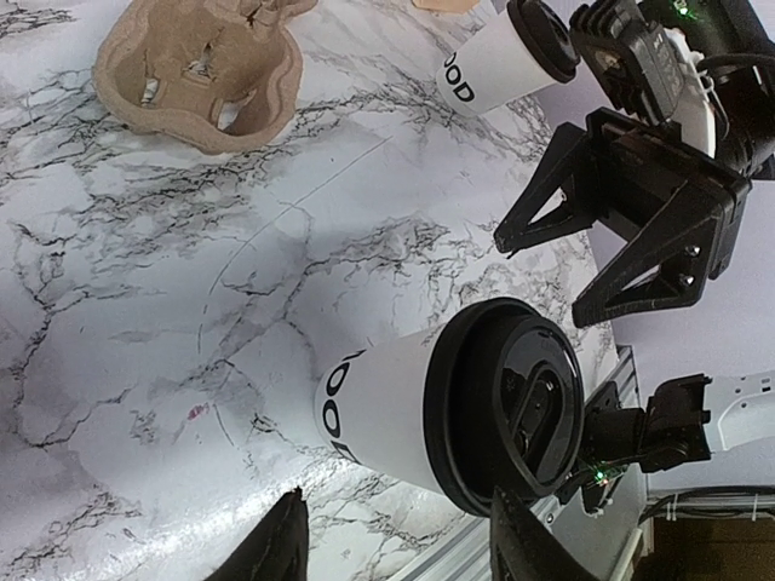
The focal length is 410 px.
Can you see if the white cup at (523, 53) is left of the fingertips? no
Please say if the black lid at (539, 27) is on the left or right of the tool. right
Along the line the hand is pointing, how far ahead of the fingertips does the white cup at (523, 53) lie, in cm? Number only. 27.2
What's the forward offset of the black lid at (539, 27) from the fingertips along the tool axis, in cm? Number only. 26.8
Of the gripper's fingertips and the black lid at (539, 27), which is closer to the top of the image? the black lid at (539, 27)
